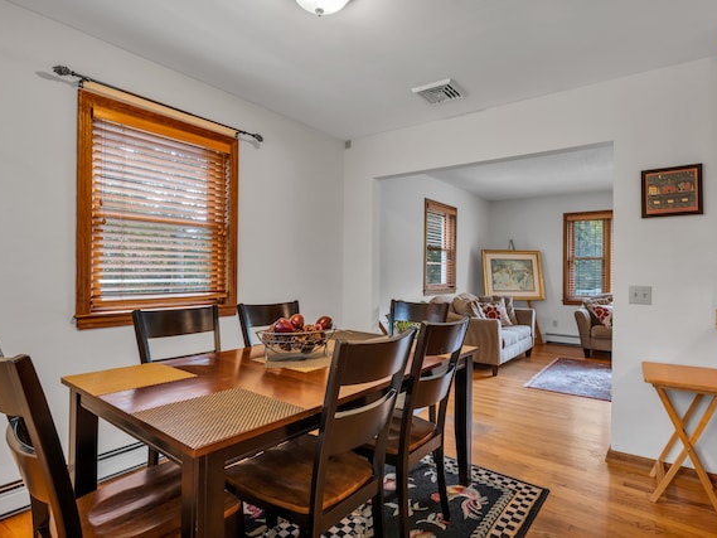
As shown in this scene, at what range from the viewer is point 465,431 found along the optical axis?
226 centimetres

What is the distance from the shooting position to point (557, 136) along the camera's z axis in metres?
2.90

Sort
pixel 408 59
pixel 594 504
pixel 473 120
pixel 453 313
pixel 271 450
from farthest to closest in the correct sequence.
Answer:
pixel 453 313
pixel 473 120
pixel 408 59
pixel 594 504
pixel 271 450

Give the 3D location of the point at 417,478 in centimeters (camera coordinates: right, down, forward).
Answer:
(34, 120, 238)

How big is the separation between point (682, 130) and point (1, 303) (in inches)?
150

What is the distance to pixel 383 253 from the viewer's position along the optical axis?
4730 mm

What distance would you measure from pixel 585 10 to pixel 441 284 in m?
4.26

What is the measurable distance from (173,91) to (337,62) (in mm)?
1085

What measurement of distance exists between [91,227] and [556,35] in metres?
2.76

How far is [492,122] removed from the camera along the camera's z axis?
10.4 ft

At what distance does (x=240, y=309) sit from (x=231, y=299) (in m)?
0.67

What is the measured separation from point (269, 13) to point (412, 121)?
1.70 metres

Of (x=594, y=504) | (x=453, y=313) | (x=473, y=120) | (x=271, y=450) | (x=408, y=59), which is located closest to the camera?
(x=271, y=450)

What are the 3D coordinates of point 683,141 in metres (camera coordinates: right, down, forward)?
(1.93, -0.76, 2.44)

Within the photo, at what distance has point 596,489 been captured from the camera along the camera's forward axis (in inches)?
89.4

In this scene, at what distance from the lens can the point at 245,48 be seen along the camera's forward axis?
243 centimetres

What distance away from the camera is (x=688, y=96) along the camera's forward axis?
2.43m

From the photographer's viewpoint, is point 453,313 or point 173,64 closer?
point 173,64

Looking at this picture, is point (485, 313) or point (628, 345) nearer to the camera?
point (628, 345)

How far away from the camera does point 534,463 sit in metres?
2.57

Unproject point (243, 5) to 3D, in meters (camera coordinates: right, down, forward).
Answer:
(-0.55, -1.28, 2.03)

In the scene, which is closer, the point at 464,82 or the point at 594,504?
the point at 594,504

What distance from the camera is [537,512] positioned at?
2047mm
